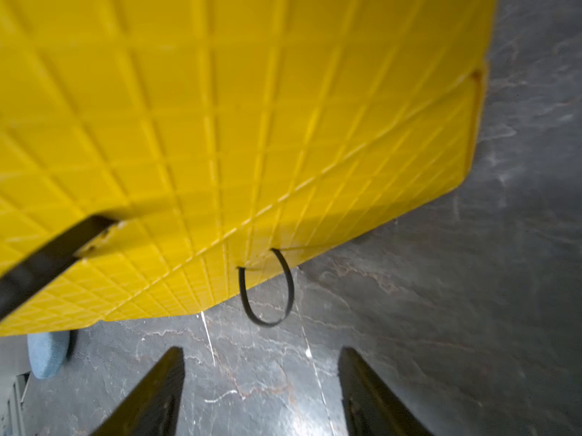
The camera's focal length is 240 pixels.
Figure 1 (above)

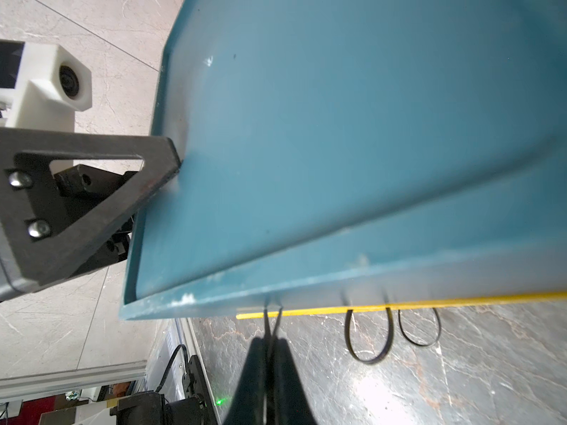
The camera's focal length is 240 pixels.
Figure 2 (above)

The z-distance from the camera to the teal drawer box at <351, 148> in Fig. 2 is 52 mm.
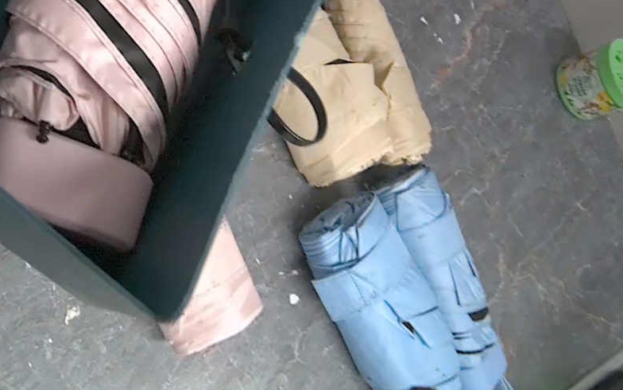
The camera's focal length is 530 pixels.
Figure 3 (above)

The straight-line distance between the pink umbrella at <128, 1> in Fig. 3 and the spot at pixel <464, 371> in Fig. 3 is 384 mm.
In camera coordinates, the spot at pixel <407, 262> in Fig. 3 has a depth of 415 mm.
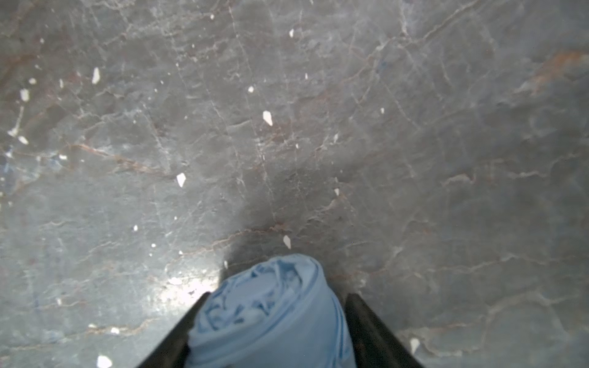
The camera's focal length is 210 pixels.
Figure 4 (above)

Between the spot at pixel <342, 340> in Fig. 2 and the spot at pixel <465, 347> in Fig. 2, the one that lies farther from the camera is the spot at pixel <342, 340> in Fig. 2.
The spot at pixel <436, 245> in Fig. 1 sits 119 mm from the camera.
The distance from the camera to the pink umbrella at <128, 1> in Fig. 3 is 147 mm.
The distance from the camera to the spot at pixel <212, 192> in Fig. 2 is 92 mm.
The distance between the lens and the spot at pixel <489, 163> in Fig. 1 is 116 mm.
